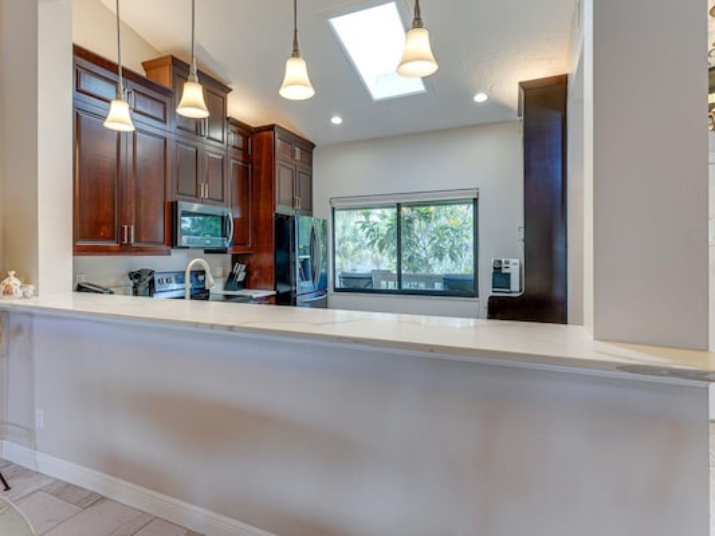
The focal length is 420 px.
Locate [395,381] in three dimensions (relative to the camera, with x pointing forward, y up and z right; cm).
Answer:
(139, -38, 12)

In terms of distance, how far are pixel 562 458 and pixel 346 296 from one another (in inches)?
154

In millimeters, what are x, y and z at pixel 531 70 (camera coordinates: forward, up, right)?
(3491, 1616, 1415)

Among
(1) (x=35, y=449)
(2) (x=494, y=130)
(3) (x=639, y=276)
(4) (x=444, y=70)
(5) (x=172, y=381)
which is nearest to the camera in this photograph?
(3) (x=639, y=276)

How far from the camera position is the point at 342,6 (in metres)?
3.13

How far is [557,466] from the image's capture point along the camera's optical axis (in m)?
1.22

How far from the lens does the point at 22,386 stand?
2.22 metres

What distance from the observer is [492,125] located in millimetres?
4375

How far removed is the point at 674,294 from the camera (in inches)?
45.3

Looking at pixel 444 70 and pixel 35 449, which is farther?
pixel 444 70

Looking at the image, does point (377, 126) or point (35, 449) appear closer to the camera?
point (35, 449)

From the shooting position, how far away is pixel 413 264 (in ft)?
15.8

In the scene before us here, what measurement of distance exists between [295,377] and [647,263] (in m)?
1.15

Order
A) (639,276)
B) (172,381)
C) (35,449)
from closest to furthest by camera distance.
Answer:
(639,276) → (172,381) → (35,449)

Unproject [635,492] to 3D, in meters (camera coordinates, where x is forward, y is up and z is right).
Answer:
(1.15, -0.60, 0.73)

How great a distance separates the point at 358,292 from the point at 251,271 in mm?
1316

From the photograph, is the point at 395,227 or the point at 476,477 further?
the point at 395,227

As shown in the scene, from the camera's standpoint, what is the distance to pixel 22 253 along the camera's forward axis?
2.28 m

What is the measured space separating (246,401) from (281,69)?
3.19 meters

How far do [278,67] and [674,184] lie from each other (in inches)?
136

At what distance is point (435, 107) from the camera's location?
4.18 meters

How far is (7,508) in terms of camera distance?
1213 millimetres

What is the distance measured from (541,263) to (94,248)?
10.5 feet
